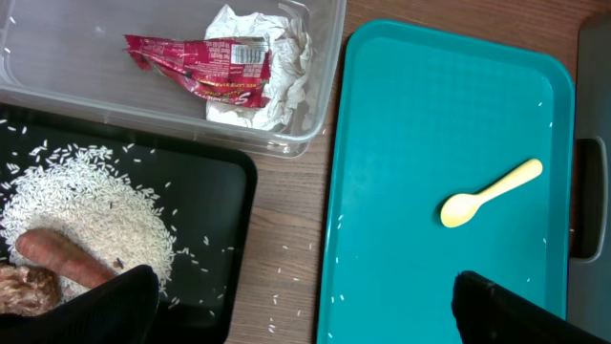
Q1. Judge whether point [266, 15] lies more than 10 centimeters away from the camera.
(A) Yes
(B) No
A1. (A)

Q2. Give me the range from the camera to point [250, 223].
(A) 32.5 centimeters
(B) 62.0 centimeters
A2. (A)

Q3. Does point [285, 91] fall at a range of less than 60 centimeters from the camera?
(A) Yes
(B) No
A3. (A)

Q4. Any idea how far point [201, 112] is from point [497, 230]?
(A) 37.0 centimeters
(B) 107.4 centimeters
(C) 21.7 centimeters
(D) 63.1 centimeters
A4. (A)

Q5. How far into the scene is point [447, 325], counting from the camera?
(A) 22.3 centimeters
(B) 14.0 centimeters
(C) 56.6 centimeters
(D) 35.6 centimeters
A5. (D)

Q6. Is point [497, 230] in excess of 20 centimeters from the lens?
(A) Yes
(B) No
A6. (A)

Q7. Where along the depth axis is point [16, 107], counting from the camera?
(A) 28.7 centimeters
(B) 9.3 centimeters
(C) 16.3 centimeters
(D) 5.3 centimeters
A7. (A)

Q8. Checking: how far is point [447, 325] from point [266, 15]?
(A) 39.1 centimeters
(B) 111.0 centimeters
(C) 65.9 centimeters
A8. (A)

